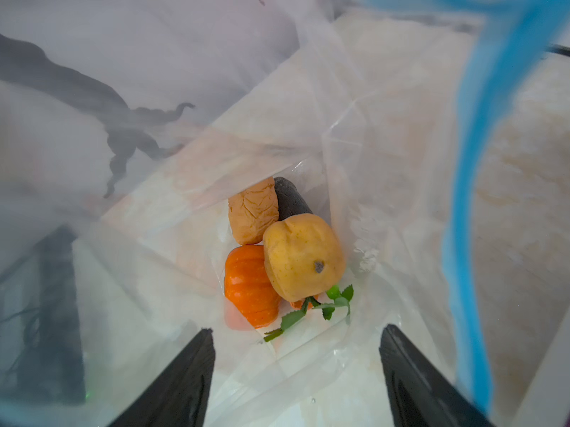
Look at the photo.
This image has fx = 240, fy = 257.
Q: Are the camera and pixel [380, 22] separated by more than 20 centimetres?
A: Yep
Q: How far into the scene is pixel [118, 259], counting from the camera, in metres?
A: Roughly 0.393 metres
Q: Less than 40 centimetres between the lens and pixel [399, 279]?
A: Yep
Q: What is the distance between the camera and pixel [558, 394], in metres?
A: Roughly 0.105 metres
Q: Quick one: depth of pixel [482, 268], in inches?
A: Roughly 8.5 inches
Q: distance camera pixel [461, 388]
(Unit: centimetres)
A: Roughly 19.1 centimetres
